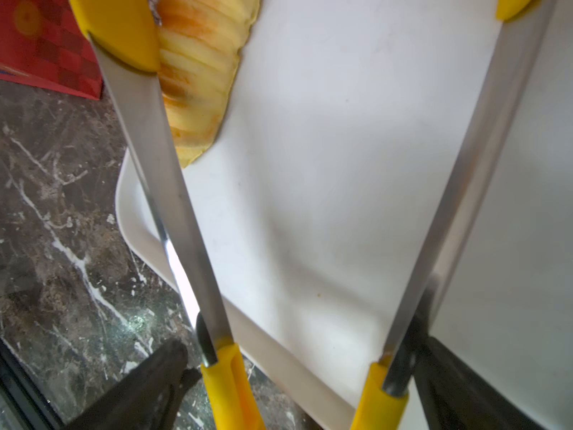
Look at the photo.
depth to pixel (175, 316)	18.1 centimeters
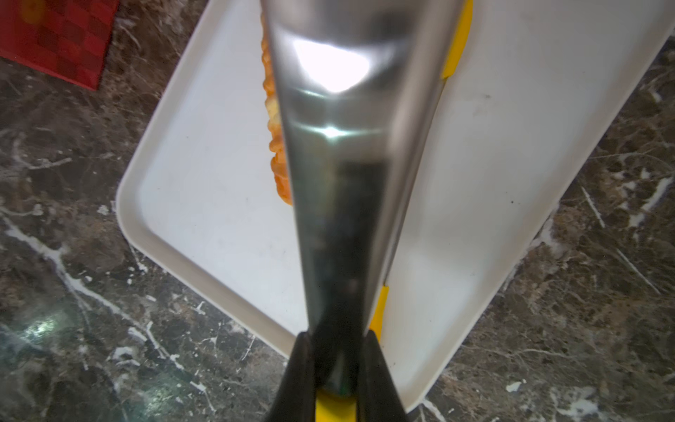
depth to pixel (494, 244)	16.8 centimeters
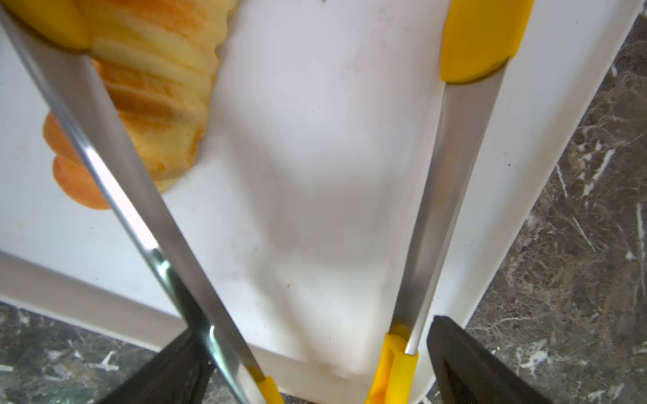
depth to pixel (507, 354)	17.6 centimeters
